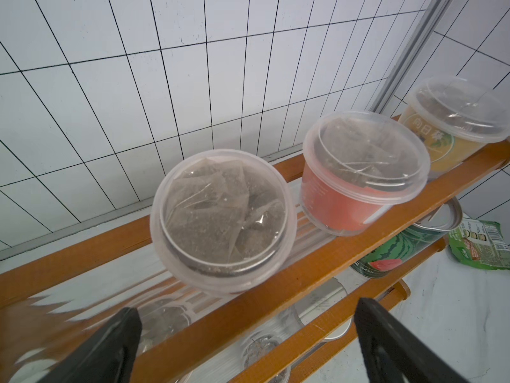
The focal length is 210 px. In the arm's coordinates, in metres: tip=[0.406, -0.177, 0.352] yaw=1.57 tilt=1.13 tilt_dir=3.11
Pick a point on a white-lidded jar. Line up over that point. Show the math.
White-lidded jar: at (223, 217)
Spot straight below the gripper: (228, 328)
Offset right in the image: about -0.006 m
Offset up in the image: about 0.040 m
Image right, in the arm's axes = (cos(yaw), sin(yaw)) = (cos(1.57), sin(1.57)) = (0.001, 1.000)
Image up, in the arm's axes = (-sin(yaw), cos(yaw)) = (-1.000, 0.001)
Move = offset right * image right + offset up * image up = -0.006 * (0.001, 1.000) + 0.040 * (-1.000, 0.001) = (-0.040, -0.006) m
New position = tip + move = (0.406, -0.177) + (-0.040, -0.006) = (0.366, -0.183) m
Distance to move = sqrt((-0.040)^2 + (-0.006)^2) = 0.040 m
Already lined up (within 0.02 m)? 0.040 >= 0.02, so no
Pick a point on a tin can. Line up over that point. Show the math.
Tin can: at (444, 218)
Spot straight below the gripper: (228, 328)
Offset right in the image: about 0.206 m
Offset up in the image: about 0.087 m
Image right, in the arm's axes = (cos(yaw), sin(yaw)) = (cos(1.57), sin(1.57)) = (0.001, 1.000)
Image up, in the arm's axes = (-sin(yaw), cos(yaw)) = (-1.000, 0.001)
Move = offset right * image right + offset up * image up = 0.206 * (0.001, 1.000) + 0.087 * (-1.000, 0.001) = (-0.087, 0.206) m
New position = tip + move = (0.406, -0.177) + (-0.087, 0.206) = (0.319, 0.029) m
Distance to move = sqrt((-0.087)^2 + 0.206^2) = 0.224 m
Already lined up (within 0.02 m)? 0.224 >= 0.02, so no
